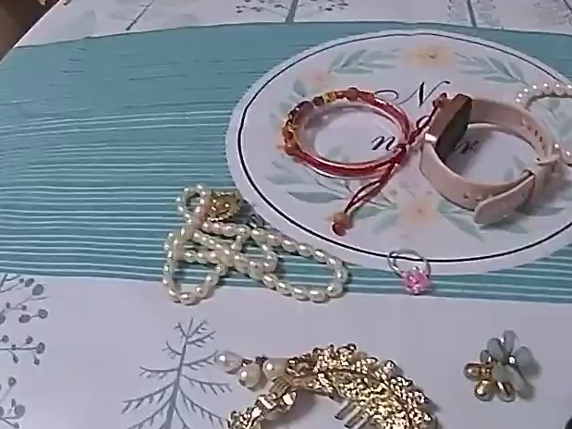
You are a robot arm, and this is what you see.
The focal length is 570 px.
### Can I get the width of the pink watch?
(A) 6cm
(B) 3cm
(A) 6cm

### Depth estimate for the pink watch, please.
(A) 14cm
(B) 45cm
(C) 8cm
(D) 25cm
(D) 25cm

